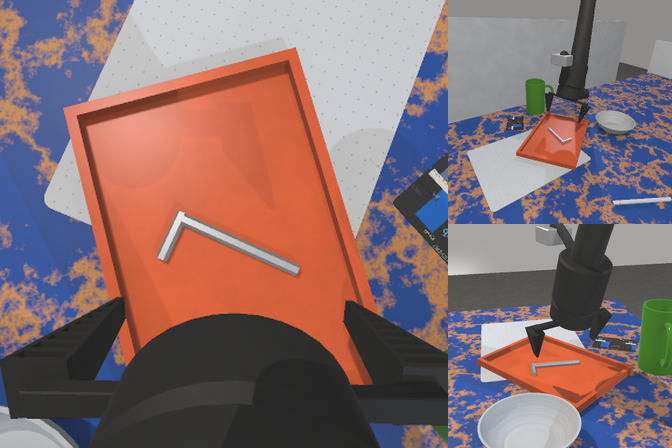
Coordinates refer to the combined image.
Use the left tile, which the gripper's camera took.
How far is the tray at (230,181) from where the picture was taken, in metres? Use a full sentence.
From the lens, the tray at (230,181) is about 0.215 metres away.
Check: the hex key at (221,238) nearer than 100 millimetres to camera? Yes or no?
No.
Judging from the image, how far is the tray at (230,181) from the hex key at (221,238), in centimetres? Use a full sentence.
The tray at (230,181) and the hex key at (221,238) sit about 3.9 centimetres from each other.
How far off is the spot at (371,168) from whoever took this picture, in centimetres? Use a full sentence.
From the lens, the spot at (371,168) is about 21.7 centimetres away.
